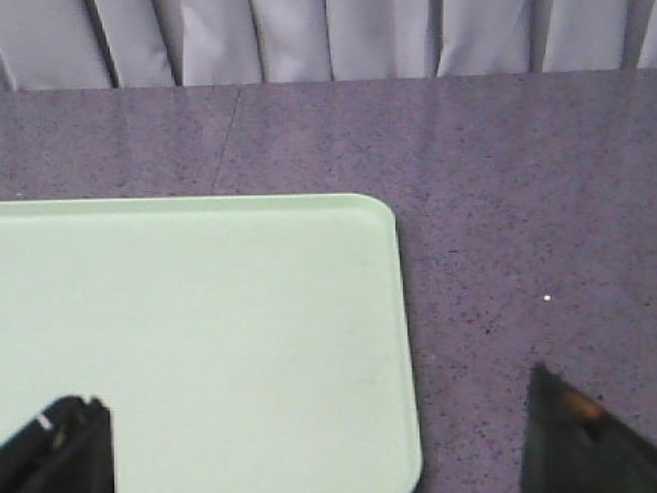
Camera distance of the point at column 193, row 293 (centimetres)? Tell me briefly.
Answer:
46.2 cm or so.
What's the distance to the point at column 75, row 69 from the camera position (centimetres)? Tell me briefly.
Answer:
Close to 72.9 cm.
farther from camera: the point at column 244, row 350 or the point at column 624, row 211? Answer in a sentence.
Answer:
My answer is the point at column 624, row 211.
Say the depth of the point at column 316, row 257. [centimetres] Tell me briefly.
Answer:
Around 49.2 cm.
Depth estimate for the point at column 342, row 182, please. [centimetres] Tell me briefly.
Answer:
Close to 57.4 cm.
